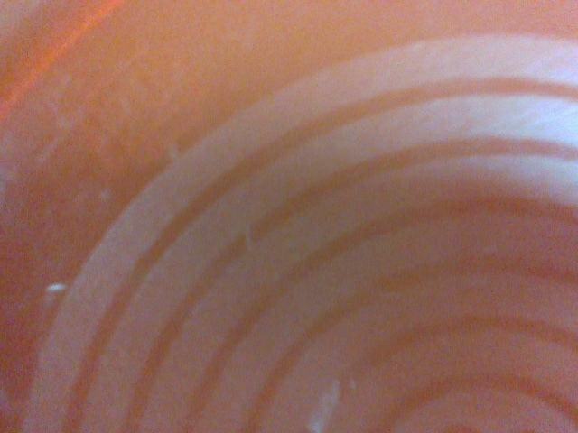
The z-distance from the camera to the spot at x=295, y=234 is 6 centimetres.
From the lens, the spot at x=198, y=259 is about 7 centimetres away.
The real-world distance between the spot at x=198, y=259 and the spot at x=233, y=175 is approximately 1 centimetre.
